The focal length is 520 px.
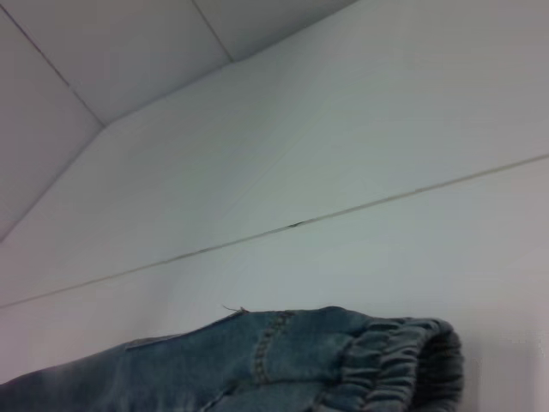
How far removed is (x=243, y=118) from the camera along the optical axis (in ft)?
2.53

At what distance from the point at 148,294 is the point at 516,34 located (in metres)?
0.45

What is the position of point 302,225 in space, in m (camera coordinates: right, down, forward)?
(0.021, 0.016, 0.467)

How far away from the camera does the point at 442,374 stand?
0.834ft

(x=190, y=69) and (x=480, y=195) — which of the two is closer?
(x=480, y=195)

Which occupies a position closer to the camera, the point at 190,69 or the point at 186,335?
the point at 186,335

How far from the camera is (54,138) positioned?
1099 mm

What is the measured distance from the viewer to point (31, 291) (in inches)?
27.85

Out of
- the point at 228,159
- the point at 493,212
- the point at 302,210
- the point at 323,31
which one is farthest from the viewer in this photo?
the point at 323,31

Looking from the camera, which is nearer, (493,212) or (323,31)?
(493,212)

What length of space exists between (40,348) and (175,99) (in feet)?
2.12

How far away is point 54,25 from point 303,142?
28.46 inches

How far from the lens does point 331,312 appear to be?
0.30 meters

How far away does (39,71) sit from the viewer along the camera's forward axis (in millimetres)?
1094

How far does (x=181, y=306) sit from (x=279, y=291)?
0.11 meters

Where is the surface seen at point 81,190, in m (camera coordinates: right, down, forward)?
(-0.362, -0.032, 0.954)

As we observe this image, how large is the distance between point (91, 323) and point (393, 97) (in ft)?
1.31

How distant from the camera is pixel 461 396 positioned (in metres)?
0.27

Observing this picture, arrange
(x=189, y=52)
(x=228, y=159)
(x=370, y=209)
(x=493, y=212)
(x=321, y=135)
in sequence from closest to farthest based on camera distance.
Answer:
(x=493, y=212), (x=370, y=209), (x=321, y=135), (x=228, y=159), (x=189, y=52)

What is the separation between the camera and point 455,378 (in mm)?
251

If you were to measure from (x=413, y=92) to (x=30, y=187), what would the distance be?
801 millimetres

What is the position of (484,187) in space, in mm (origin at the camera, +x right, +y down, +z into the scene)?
(148, -14, 377)

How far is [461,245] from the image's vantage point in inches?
13.64
